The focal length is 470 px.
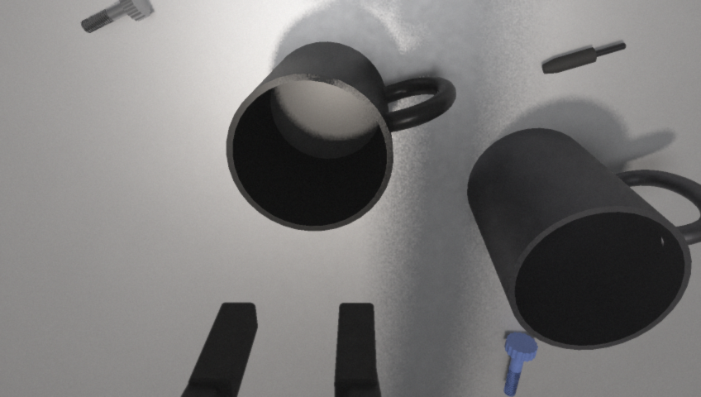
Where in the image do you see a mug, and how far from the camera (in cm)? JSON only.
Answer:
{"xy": [323, 136], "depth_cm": 31.3}

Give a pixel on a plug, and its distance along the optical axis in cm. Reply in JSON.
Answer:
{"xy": [579, 59], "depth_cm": 28.0}

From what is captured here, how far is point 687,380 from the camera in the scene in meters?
0.399

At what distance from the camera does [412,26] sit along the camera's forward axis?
0.284 metres

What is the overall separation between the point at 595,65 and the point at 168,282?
342 millimetres

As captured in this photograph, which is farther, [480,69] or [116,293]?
[116,293]

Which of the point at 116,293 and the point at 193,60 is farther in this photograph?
the point at 116,293

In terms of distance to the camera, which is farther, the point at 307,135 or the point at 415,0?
the point at 307,135

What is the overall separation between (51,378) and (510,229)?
0.427 meters

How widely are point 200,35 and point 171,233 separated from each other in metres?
0.148

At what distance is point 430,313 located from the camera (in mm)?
379

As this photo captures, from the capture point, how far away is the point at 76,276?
0.378 m

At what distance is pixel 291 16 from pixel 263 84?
99mm

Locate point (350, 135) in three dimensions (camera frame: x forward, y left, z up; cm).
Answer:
(31.2, 0.0, 4.2)

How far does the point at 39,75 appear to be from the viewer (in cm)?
30.7

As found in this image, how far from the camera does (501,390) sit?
413mm

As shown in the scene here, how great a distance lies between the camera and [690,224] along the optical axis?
23.3 cm

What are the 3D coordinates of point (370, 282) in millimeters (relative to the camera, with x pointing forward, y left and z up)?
(368, -16, -65)

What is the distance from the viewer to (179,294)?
1.251 feet

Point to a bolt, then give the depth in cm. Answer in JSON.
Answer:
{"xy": [116, 13], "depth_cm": 27.6}
